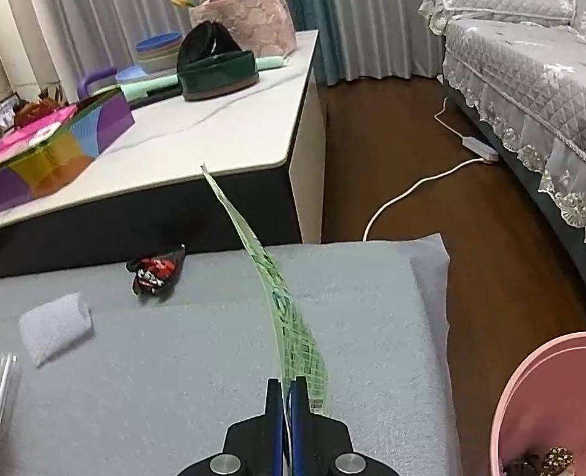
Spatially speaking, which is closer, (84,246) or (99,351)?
(99,351)

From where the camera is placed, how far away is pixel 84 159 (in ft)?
1.53

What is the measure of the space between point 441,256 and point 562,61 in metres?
0.68

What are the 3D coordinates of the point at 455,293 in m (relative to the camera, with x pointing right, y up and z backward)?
(0.328, -0.102, -0.704)

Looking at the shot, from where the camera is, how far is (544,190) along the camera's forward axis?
0.67m

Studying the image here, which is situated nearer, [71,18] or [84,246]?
[84,246]

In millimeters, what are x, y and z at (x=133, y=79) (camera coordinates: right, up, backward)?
(-375, 396, -801)

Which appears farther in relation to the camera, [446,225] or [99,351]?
[446,225]

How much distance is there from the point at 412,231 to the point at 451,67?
0.90 m

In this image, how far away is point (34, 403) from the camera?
28.5 centimetres

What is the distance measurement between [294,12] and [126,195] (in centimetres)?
183.6

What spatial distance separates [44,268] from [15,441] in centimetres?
27.3

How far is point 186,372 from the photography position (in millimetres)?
293

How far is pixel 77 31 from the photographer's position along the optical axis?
182.2 centimetres

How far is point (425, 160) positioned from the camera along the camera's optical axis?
3.782 ft

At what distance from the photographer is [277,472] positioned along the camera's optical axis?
0.07 m

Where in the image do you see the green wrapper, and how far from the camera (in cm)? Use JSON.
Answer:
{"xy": [285, 313], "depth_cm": 12.9}

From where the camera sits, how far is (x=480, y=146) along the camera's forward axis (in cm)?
112.6
